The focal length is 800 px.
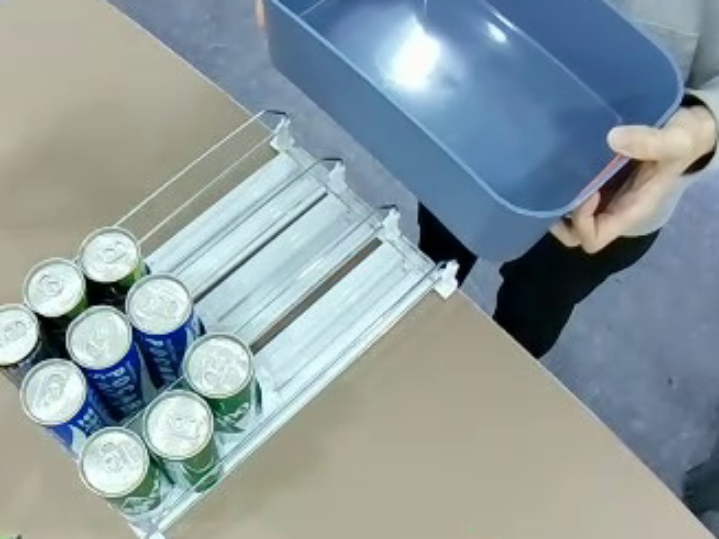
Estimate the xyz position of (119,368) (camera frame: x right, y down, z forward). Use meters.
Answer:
(-0.177, 0.073, 0.564)

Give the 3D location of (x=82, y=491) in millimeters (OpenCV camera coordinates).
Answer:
(-242, 196, 650)

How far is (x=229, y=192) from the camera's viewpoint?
2.587ft

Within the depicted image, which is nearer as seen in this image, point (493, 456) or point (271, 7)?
point (271, 7)

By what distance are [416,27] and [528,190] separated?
171 millimetres

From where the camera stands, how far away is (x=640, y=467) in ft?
2.31

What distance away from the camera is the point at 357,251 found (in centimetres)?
77.4

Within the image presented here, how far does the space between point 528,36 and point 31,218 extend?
51.6 cm

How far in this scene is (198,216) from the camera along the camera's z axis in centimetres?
78.3

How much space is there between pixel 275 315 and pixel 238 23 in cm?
149.4

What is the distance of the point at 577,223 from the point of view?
54.7cm

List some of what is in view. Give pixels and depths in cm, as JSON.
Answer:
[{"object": "empty blue bin", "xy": [473, 58], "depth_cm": 63.2}, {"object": "dispenser", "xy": [295, 243], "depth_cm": 77.1}, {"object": "cans", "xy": [113, 377], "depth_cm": 56.9}]

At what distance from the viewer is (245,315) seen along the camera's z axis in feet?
2.40

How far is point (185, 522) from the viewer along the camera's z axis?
0.65m

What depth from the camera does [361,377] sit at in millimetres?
720

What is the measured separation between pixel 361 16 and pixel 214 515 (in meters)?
0.44

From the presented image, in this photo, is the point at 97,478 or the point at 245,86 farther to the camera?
the point at 245,86
